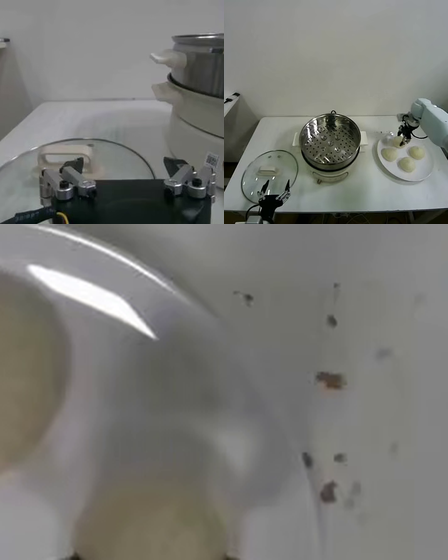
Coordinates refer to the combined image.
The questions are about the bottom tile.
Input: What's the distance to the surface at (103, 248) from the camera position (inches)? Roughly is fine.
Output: About 9 inches from the camera.
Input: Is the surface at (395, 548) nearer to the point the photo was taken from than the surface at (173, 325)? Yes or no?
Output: No
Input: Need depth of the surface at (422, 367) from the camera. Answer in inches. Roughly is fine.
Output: 12 inches.
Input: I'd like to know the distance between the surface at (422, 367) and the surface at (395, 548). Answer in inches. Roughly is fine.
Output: 4 inches or so.
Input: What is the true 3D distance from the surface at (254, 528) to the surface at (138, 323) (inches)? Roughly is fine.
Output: Approximately 4 inches.
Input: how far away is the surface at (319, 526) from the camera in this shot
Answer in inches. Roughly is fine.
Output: 11 inches.
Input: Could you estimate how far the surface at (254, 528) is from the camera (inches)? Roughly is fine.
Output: It's about 10 inches away.
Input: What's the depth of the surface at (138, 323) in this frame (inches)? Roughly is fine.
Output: I'd say 10 inches.
